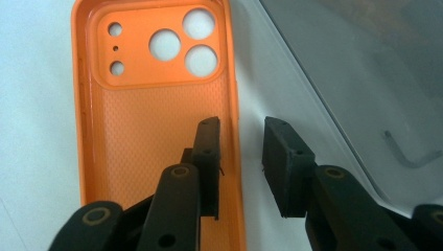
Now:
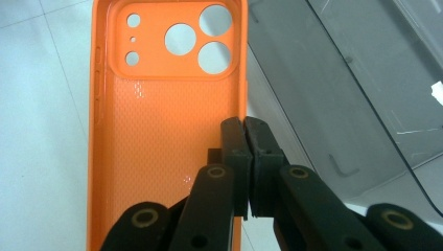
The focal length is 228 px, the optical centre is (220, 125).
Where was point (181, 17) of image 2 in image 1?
moved
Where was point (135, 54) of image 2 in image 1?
moved
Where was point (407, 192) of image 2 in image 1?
out of view
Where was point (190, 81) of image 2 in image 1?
moved
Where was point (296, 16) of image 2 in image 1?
out of view
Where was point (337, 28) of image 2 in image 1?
out of view
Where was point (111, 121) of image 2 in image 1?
moved
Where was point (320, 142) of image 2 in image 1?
[366, 111]
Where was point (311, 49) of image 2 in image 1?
out of view
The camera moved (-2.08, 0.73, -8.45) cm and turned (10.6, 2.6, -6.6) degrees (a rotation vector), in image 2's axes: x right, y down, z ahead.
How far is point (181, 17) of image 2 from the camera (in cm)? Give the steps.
Match in image 1: it moved, so can't triangulate
Estimated depth ≈ 10.0 cm
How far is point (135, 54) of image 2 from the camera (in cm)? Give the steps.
Match in image 1: it moved, so can't triangulate
Estimated depth ≈ 10.5 cm
